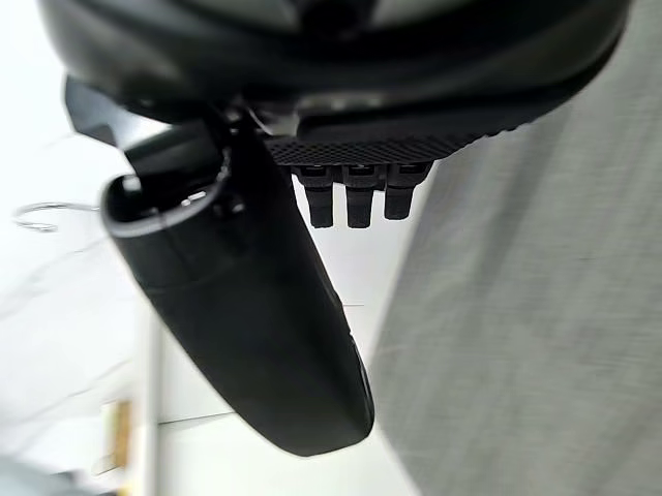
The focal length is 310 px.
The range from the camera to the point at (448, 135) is 6.2 centimetres.
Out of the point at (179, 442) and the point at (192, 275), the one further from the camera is the point at (179, 442).
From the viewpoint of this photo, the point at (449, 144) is 7.1 centimetres away.
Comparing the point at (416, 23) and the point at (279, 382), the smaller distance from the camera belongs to the point at (416, 23).
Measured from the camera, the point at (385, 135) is 6.1 centimetres away.
